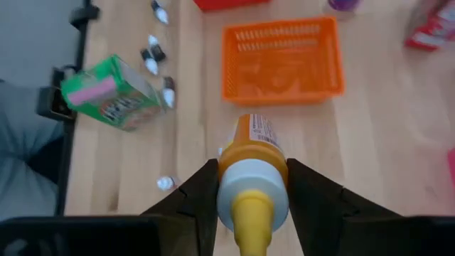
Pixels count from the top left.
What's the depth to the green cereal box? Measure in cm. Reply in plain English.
Along the camera's viewing axis, the green cereal box is 26.4 centimetres out.
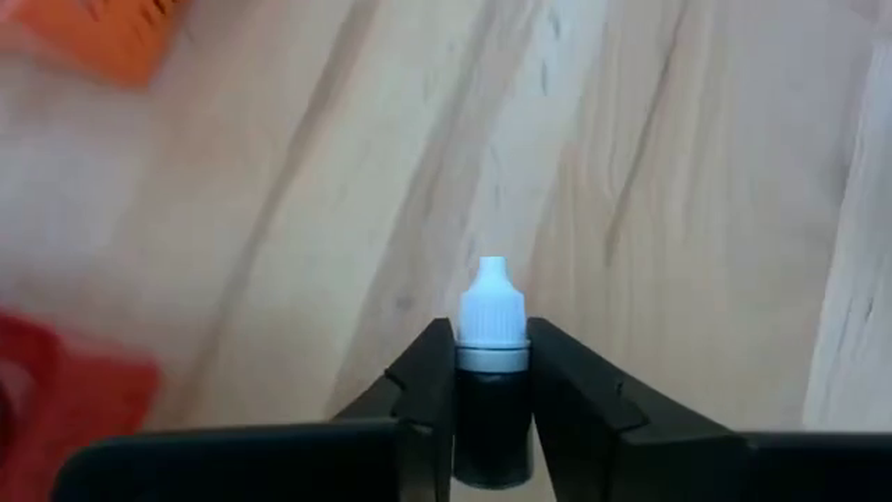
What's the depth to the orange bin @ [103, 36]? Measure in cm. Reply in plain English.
Along the camera's viewing axis, the orange bin @ [103, 36] is 14.3 centimetres out.
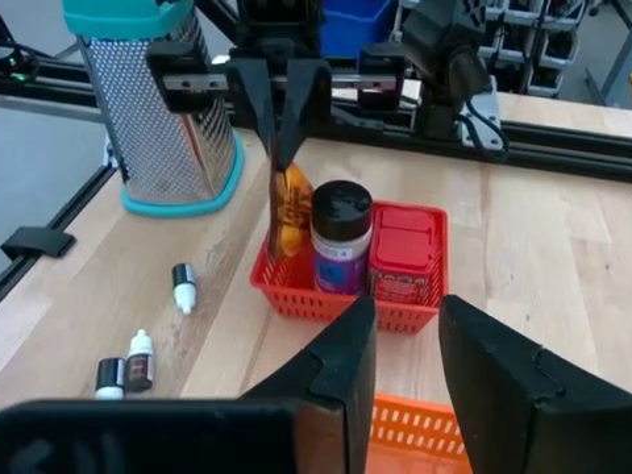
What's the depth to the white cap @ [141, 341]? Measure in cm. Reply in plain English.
Along the camera's viewing axis, the white cap @ [141, 341] is 33.1 centimetres out.
